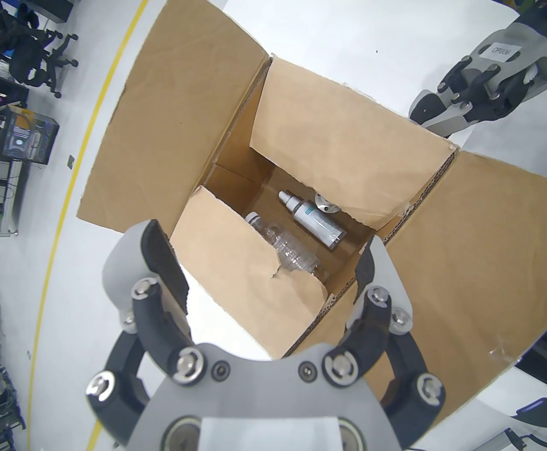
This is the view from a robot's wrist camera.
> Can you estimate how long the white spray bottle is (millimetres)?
140 mm
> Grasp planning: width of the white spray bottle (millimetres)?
39 mm
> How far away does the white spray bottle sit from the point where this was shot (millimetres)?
351 mm
